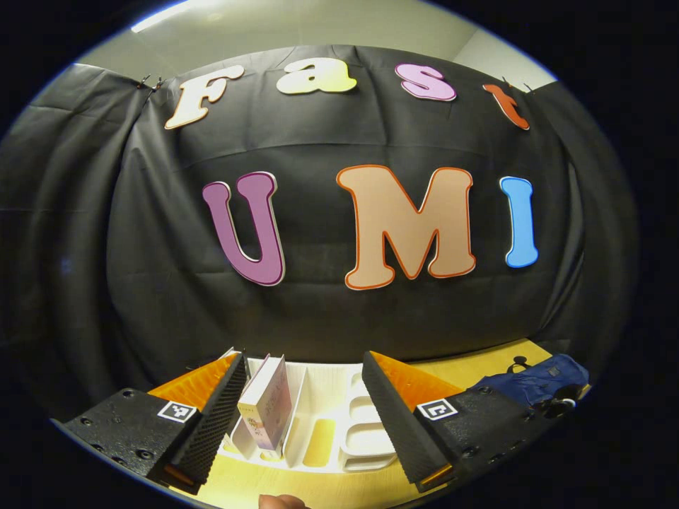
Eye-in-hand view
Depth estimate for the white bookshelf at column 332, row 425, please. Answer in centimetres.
35.6cm

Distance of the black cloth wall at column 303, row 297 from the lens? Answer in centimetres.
55.6cm

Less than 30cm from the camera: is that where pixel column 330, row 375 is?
No

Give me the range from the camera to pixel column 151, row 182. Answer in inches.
18.9in

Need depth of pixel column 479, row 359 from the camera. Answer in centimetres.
56.8cm

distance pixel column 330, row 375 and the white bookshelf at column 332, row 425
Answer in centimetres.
15.1cm

